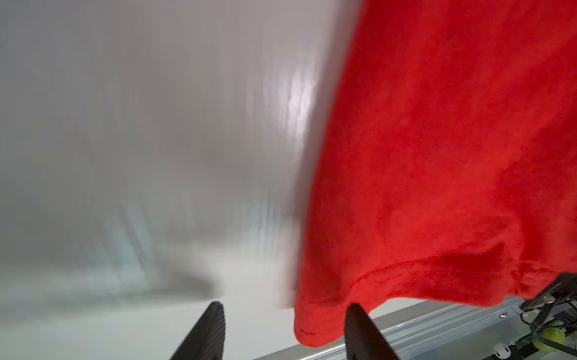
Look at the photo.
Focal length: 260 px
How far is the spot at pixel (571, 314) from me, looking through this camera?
Depth: 36 centimetres.
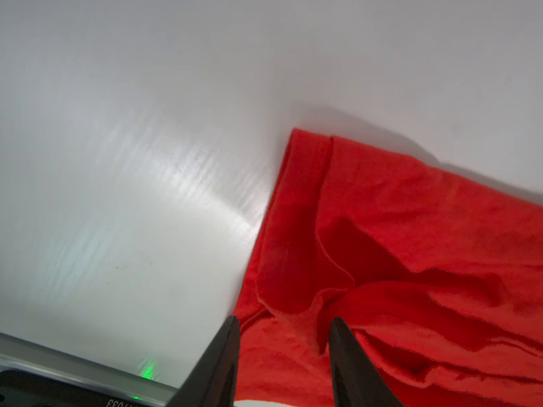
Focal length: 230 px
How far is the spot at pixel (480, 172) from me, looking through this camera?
Depth: 12 centimetres.
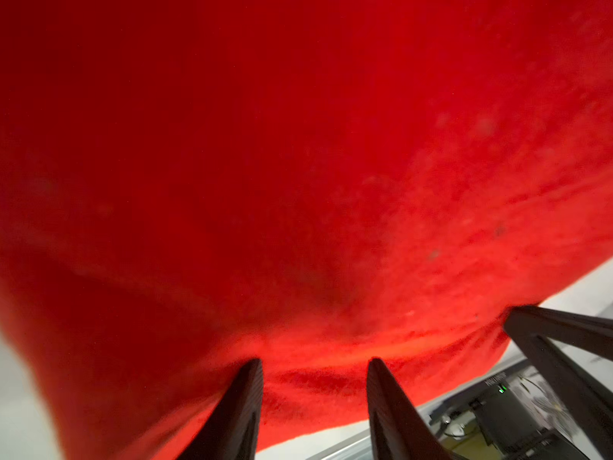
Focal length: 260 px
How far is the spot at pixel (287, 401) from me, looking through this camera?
Depth: 12 centimetres.
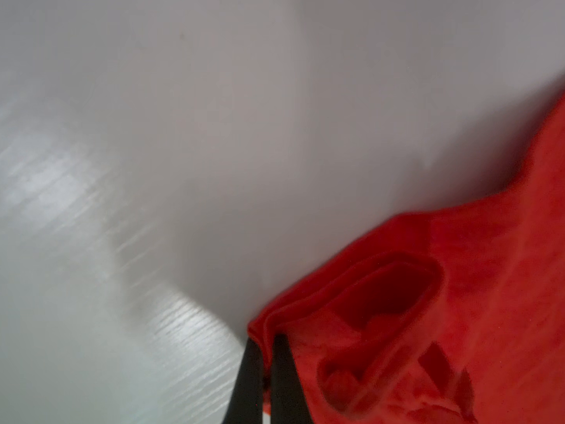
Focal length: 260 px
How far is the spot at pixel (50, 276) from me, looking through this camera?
Depth: 6 centimetres.
